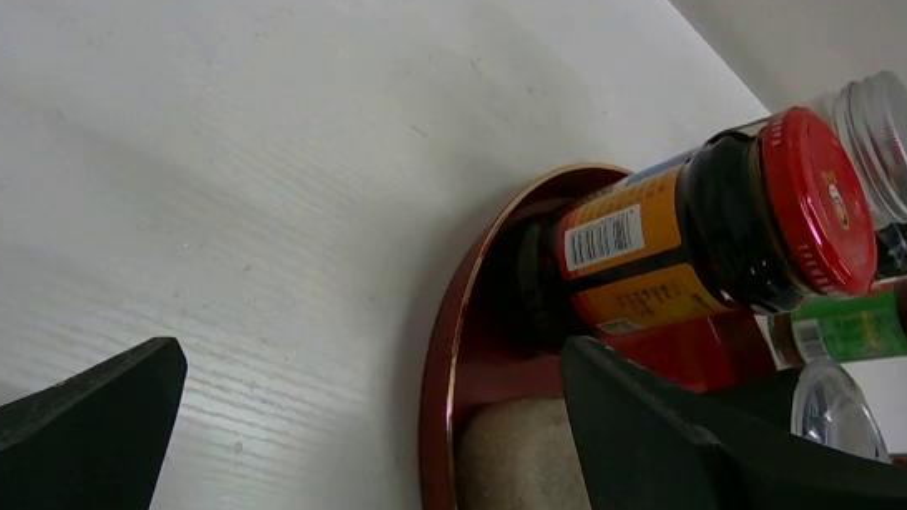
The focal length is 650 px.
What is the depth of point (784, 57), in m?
0.586
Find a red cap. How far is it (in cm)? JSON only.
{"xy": [813, 183], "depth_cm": 20.1}
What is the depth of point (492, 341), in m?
0.292
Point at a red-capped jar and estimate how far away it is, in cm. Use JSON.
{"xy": [755, 221], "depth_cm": 20.4}
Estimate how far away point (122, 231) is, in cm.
20.5
